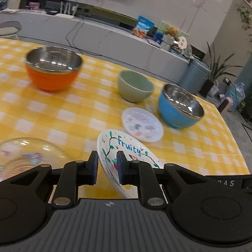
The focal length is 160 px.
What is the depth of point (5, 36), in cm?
105.6
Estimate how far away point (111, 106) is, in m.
0.357
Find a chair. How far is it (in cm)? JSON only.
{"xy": [6, 31], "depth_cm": 105.2}
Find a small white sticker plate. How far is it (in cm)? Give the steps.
Location: (141, 124)
Endpoints: (122, 112), (162, 137)
Size in pixels = sqrt((162 - 122)^2 + (137 - 112)^2) = 47 px
True size: about 9.8 cm
Distance from the camera = focal length * true size / size in pixels = 160 * 9.8 / 47 = 33.4 cm
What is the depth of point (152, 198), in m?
0.061
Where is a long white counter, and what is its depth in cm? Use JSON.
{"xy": [87, 30], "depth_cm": 143.7}
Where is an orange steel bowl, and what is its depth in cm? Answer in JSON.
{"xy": [53, 71], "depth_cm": 26.7}
